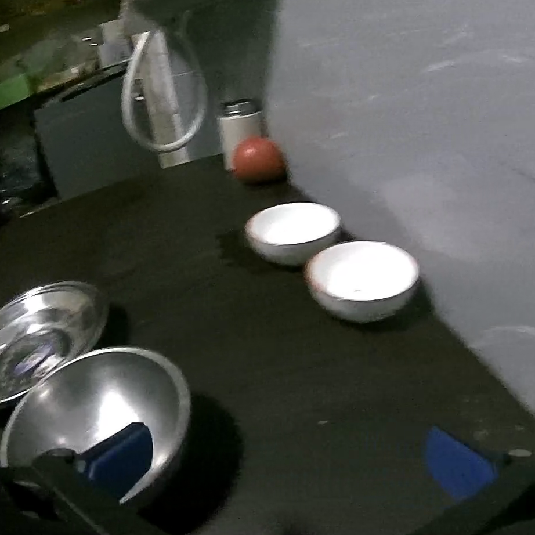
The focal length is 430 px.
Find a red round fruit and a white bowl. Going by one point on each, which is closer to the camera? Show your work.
Red round fruit: at (256, 157), depth ≈ 56.8 cm
White bowl: at (363, 280), depth ≈ 36.5 cm
Compare the depths: 36.5 < 56.8
Answer: white bowl
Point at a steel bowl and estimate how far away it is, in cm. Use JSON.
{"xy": [53, 322], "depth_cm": 37.9}
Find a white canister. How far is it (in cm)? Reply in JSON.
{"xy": [241, 118], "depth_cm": 60.0}
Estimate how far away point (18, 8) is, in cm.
131.6
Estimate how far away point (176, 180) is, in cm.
65.1
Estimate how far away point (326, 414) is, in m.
0.286
